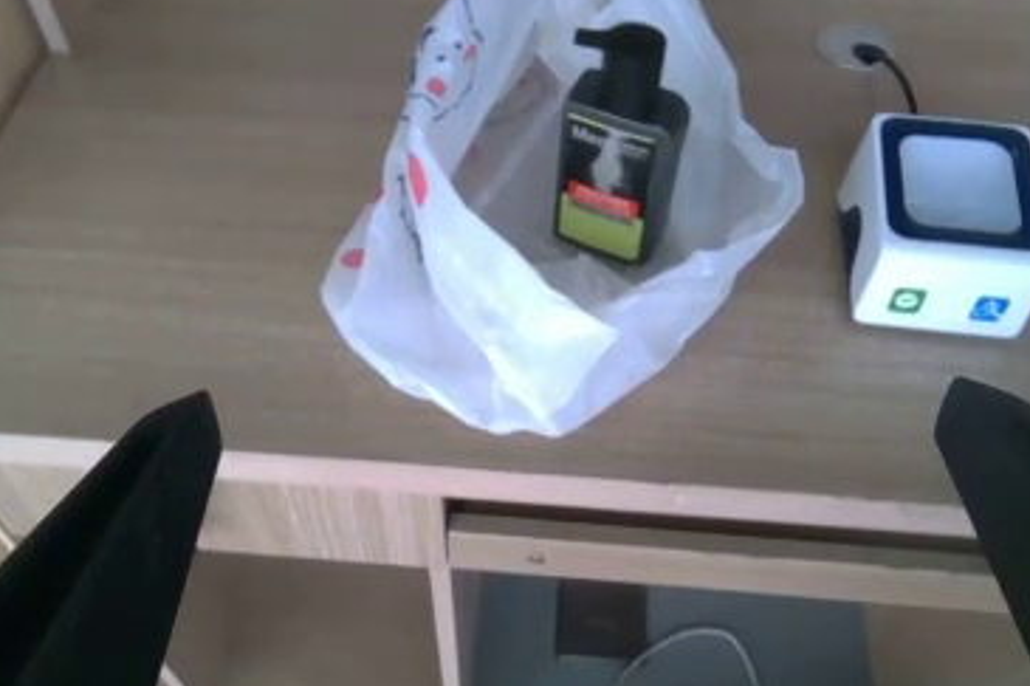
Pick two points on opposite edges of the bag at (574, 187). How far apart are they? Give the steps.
True size ≈ 18.2 cm
Edge pixels: (411, 87), (731, 283)
Apparent size = √((731 - 411)² + (283 - 87)²) = 375 px
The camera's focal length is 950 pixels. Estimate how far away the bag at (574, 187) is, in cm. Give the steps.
Distance from the camera = focal length · true size / apparent size = 950 · 18.2 / 375 = 46.1 cm
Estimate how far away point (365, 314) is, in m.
0.47
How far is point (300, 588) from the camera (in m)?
1.08
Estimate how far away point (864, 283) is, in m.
0.51
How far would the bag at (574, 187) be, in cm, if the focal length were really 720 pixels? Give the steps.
Distance from the camera = focal length · true size / apparent size = 720 · 18.2 / 375 = 34.9 cm
